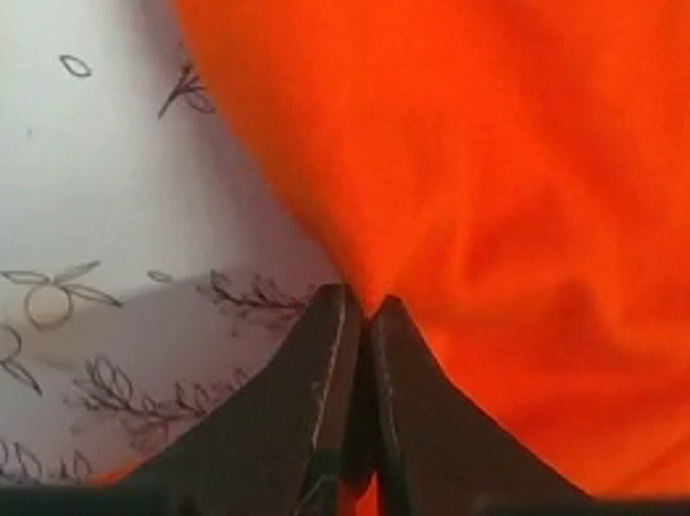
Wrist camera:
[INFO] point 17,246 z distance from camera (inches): 6
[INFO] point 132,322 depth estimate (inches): 6
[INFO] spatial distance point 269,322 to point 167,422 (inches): 1
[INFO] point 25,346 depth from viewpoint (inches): 6
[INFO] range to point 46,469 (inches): 6
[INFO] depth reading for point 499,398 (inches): 7
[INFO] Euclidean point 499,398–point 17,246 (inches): 3
